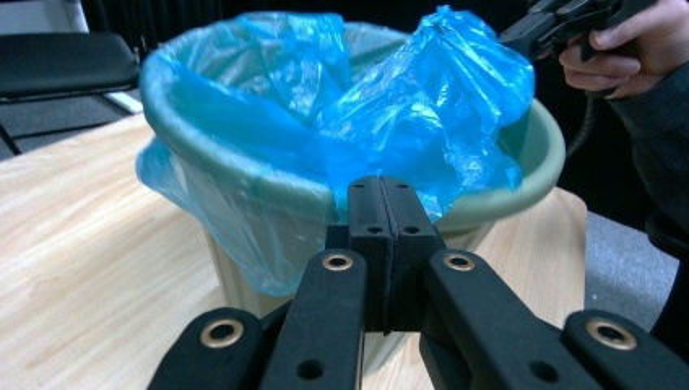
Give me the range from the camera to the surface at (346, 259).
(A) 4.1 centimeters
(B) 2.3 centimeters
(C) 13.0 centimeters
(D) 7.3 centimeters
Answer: D
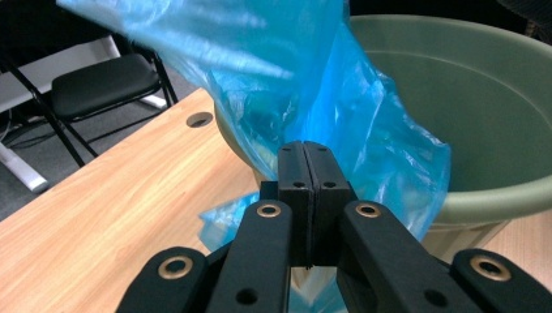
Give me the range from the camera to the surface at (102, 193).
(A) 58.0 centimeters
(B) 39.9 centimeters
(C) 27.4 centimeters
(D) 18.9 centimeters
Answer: B
